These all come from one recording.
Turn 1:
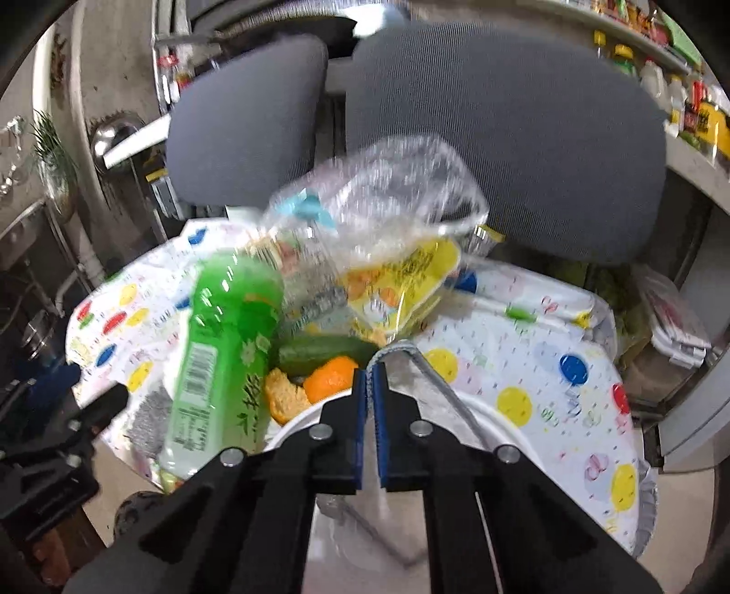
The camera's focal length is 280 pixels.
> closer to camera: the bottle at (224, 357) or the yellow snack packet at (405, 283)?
the bottle
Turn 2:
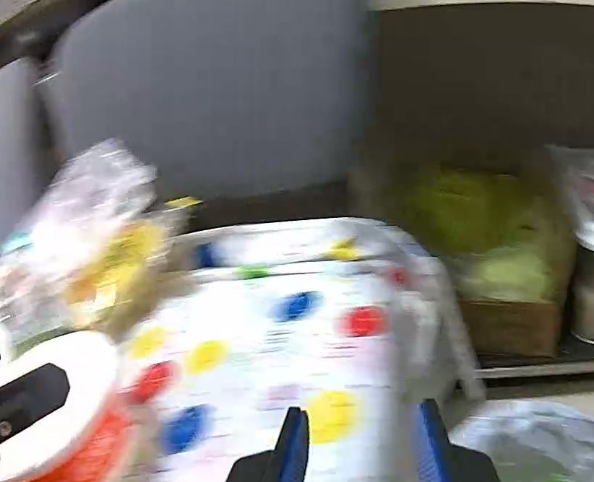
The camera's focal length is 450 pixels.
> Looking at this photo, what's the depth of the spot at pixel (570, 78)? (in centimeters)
74.8 centimeters
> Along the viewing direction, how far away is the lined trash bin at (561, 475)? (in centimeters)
40.6 centimeters
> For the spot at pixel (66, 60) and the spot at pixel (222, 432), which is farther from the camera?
the spot at pixel (66, 60)
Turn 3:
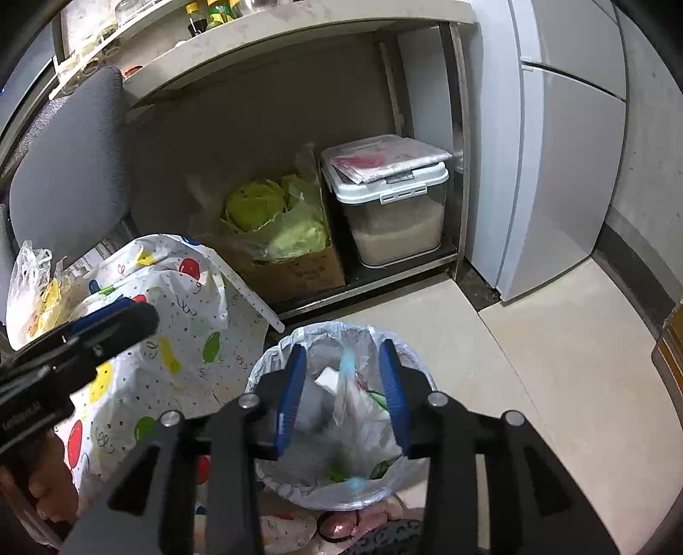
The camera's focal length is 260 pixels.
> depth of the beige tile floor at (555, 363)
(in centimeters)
47.8 centimeters
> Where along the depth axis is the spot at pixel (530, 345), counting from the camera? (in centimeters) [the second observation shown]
65.4 centimeters
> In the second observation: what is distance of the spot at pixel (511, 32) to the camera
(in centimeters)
74.4 centimeters
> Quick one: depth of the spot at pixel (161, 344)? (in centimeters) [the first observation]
26.8 centimeters
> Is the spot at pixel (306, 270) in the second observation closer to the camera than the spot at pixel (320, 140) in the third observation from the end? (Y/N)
N
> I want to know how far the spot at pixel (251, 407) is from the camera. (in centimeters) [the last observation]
7.3 centimeters
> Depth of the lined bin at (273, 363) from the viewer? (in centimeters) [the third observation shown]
37.2 centimeters
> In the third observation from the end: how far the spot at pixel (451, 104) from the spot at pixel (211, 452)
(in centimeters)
35.9 centimeters
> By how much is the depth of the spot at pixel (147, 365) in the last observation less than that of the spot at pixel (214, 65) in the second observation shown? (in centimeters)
22.5 centimeters
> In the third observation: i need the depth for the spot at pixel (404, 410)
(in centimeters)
7.6 centimeters
